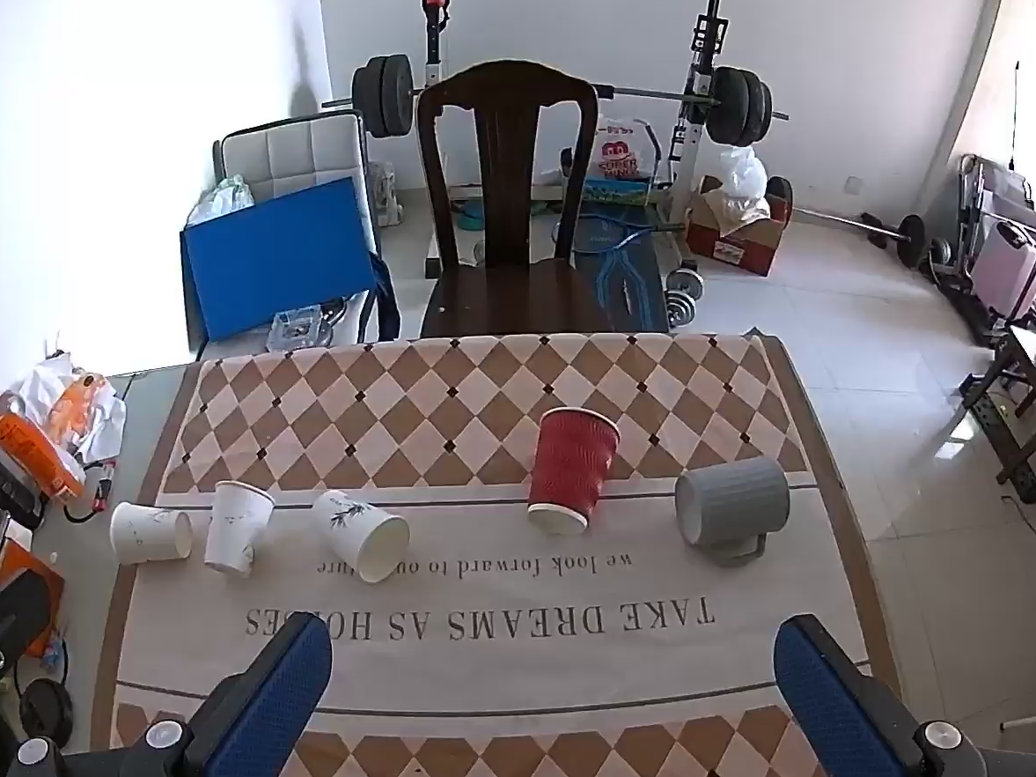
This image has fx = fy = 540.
Operator: Which of the two gets the larger horizontal pixel coordinate, the red ribbed cup located at (577, 443) or the white paper cup located at (367, 539)?
1: the red ribbed cup
2: the white paper cup
Robot: 1
Operator: A tight bounding box around the red ribbed cup located at (577, 443) must grow to also include the white paper cup located at (367, 539). Which side edge has to be pushed outward, the left or right one?
1: left
2: right
Robot: 1
